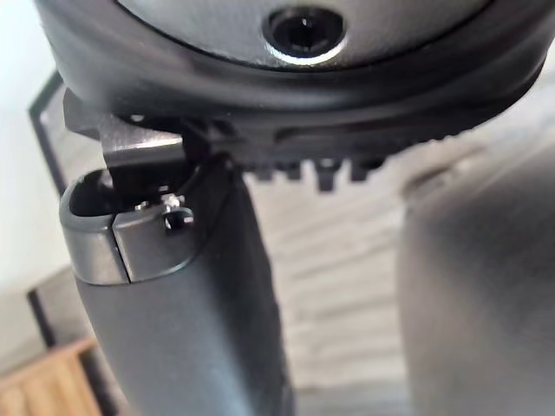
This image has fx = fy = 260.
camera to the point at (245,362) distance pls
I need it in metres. 0.068m
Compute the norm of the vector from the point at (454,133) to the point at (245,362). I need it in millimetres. 80mm
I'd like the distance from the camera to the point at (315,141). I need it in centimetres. 6.8cm
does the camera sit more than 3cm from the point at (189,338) yes
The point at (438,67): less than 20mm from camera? no
